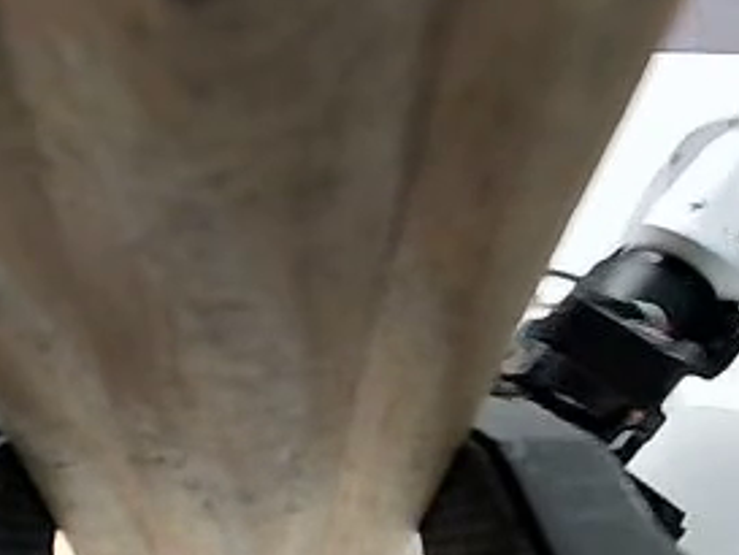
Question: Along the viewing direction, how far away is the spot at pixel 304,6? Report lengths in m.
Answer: Approx. 0.043 m

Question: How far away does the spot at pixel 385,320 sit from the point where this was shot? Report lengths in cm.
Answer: Approx. 6.0 cm

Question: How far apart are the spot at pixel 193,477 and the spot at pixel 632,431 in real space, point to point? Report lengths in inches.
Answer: Approx. 9.0 in

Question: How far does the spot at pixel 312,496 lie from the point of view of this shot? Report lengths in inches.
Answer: Approx. 3.0 in

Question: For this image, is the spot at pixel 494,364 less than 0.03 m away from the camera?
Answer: No

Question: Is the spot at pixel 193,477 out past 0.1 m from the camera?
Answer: No

